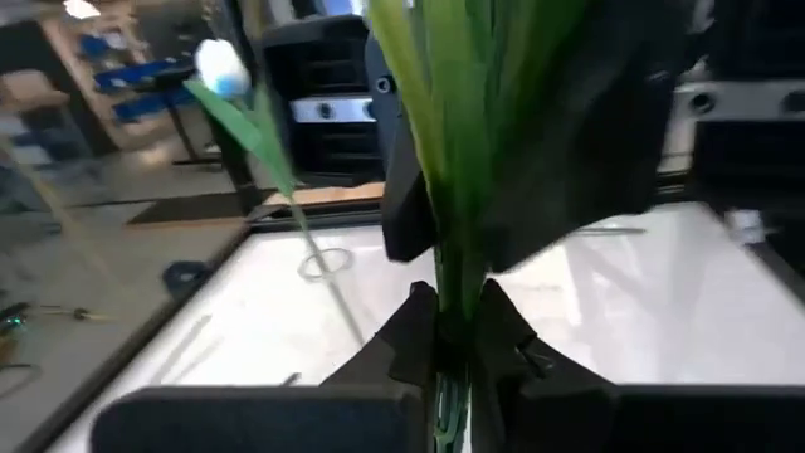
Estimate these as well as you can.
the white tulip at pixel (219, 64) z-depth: 31.5 cm.
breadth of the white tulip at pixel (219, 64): 3.4 cm.
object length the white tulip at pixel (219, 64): 5.3 cm.
